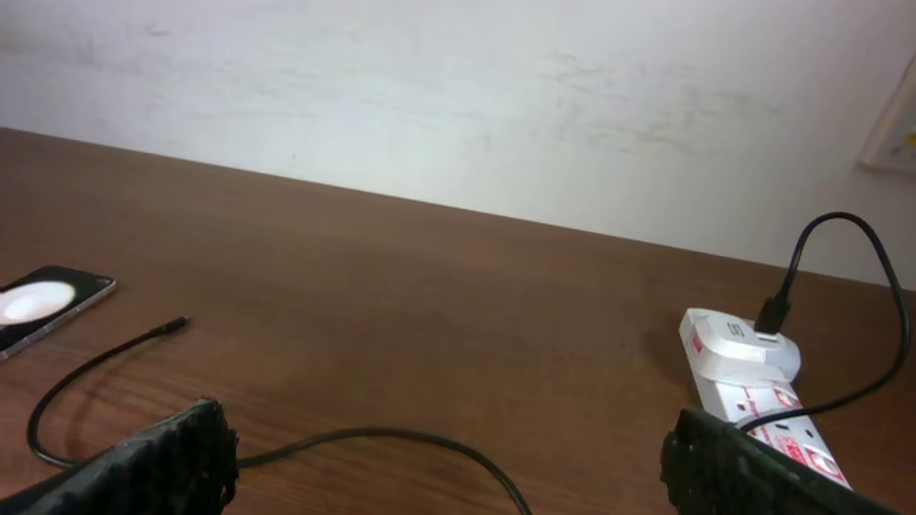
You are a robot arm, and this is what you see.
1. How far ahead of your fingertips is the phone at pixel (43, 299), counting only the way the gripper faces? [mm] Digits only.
245
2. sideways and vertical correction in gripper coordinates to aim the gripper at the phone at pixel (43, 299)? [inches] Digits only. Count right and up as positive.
[-13.0, -4.4]
